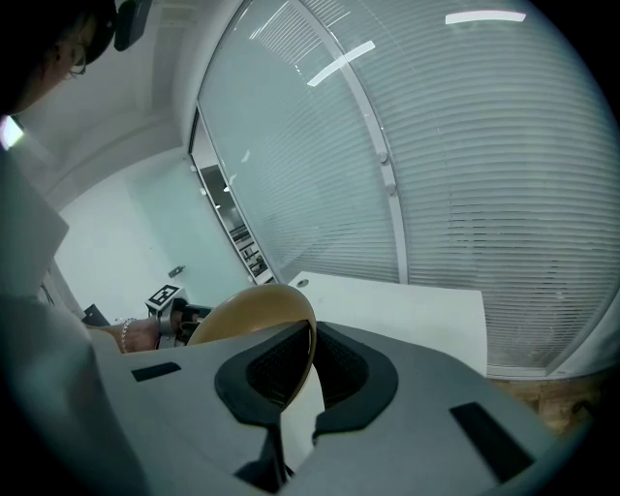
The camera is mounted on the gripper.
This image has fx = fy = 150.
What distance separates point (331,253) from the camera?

About 72.1 centimetres

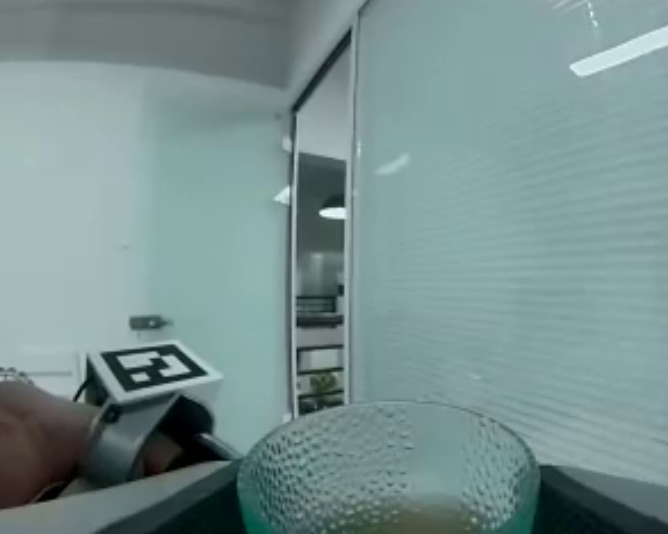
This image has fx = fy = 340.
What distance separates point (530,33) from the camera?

About 56.8 centimetres

